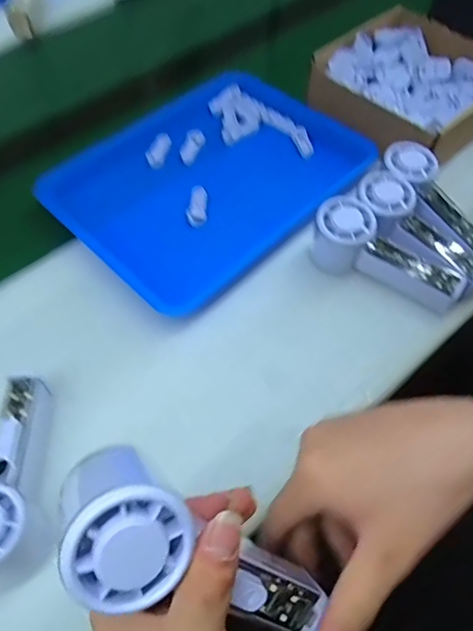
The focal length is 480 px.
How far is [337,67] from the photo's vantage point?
0.618 metres

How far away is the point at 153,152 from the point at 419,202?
322 millimetres

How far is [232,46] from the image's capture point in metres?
1.111

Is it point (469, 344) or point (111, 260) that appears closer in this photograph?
point (111, 260)

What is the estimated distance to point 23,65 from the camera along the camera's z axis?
0.852 m

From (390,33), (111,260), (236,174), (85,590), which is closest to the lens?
(85,590)

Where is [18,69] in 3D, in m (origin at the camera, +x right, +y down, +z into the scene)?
(-0.382, -0.432, 0.847)

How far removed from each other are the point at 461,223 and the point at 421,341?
14.2 centimetres

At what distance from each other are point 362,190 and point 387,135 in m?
0.122

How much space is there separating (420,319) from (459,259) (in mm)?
74

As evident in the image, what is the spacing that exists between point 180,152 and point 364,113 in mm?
230

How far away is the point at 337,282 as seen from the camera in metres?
0.499

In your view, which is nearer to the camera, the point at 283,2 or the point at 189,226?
the point at 189,226

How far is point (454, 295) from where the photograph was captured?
460 millimetres

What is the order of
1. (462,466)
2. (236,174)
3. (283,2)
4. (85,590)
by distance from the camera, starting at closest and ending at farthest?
(85,590)
(462,466)
(236,174)
(283,2)

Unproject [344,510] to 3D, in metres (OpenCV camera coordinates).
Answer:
(0.056, 0.102, 0.251)

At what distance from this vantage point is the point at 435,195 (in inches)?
20.36

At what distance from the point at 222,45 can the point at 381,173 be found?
77.0cm

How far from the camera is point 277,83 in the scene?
1201 mm

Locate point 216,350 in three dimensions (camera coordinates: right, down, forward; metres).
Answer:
(-0.021, 0.035, 0.488)

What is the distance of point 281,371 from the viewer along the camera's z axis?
0.462 m

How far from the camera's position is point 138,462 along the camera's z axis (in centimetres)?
25.9
